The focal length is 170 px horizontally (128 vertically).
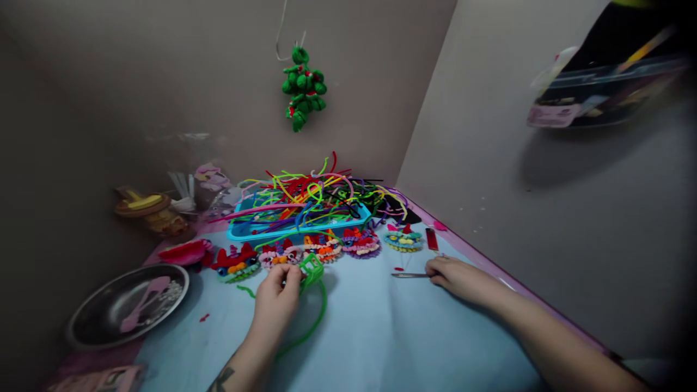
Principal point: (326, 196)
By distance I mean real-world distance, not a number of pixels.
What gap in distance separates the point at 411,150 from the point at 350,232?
410mm

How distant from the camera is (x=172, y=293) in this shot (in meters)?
0.337

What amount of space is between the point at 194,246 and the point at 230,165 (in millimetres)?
290

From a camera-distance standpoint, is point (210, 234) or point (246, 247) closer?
point (246, 247)

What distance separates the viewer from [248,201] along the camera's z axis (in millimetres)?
540

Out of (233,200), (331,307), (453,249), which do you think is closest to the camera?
(331,307)

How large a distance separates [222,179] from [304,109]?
343 millimetres

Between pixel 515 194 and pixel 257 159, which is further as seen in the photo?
pixel 257 159

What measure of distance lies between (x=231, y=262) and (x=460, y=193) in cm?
56.2

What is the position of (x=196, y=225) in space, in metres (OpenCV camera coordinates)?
(-0.400, 0.119, 0.527)

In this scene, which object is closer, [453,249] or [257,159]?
[453,249]

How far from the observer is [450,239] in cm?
45.0

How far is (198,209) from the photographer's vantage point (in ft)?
1.759

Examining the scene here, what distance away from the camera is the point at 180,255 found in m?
0.356

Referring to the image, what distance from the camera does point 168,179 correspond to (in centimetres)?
49.0

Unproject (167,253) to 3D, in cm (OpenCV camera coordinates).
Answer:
(-32.6, 15.7, 35.2)

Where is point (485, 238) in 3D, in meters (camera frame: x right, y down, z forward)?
(0.358, 0.127, 0.387)

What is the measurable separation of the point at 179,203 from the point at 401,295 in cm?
63.3

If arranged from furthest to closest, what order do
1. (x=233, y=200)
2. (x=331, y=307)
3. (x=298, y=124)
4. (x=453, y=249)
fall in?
1. (x=233, y=200)
2. (x=453, y=249)
3. (x=298, y=124)
4. (x=331, y=307)

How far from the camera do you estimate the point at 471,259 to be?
15.70 inches

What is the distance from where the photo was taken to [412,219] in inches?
20.65

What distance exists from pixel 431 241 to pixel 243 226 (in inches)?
18.96

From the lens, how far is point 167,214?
1.344 feet
